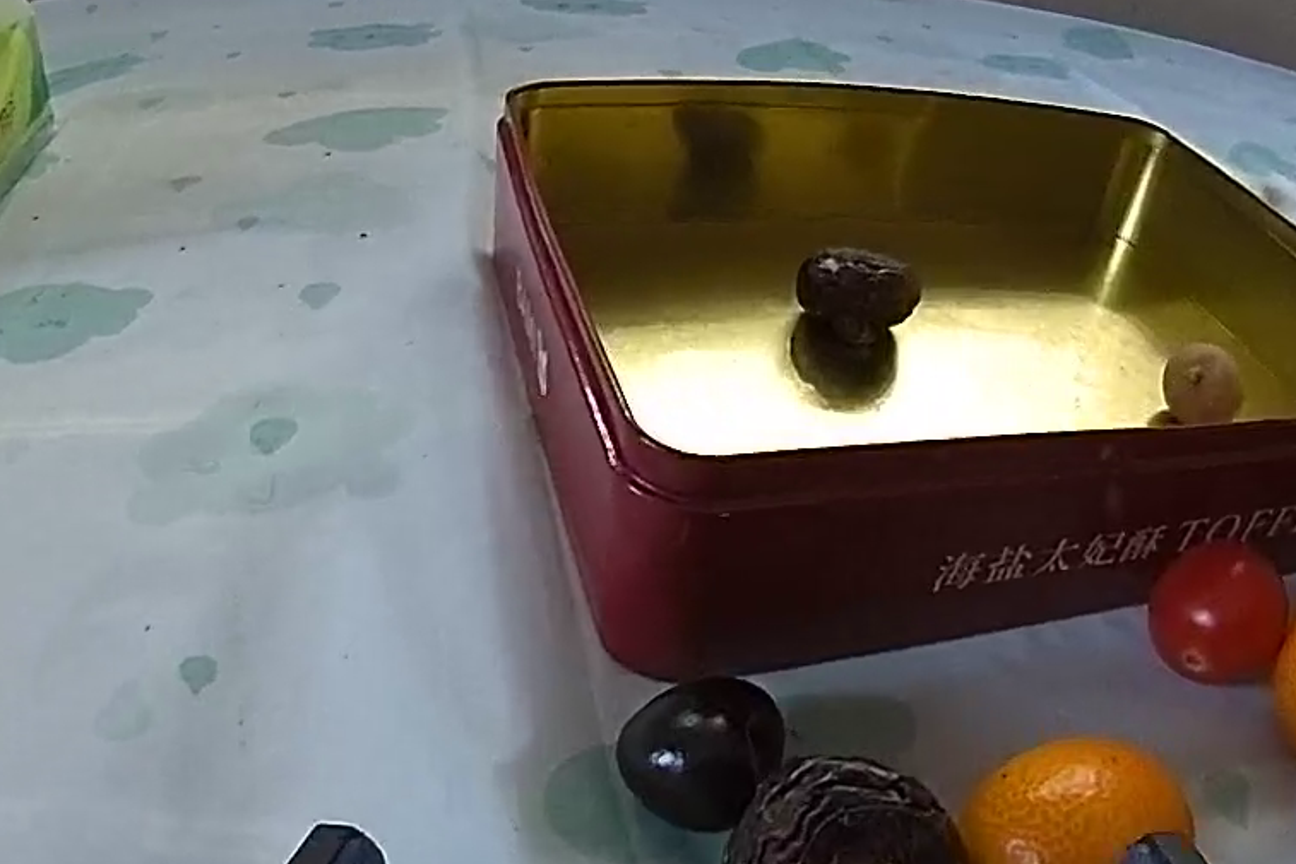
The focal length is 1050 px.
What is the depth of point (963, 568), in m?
0.197
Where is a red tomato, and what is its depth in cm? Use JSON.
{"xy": [1219, 611], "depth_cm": 20.1}
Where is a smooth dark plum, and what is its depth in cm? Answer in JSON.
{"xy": [695, 748], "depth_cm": 16.1}
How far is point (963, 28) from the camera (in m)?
0.578
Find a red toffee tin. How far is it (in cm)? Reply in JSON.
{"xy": [827, 574], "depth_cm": 18.6}
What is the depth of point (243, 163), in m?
0.329
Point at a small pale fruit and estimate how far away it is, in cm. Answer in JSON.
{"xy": [1200, 382], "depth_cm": 27.2}
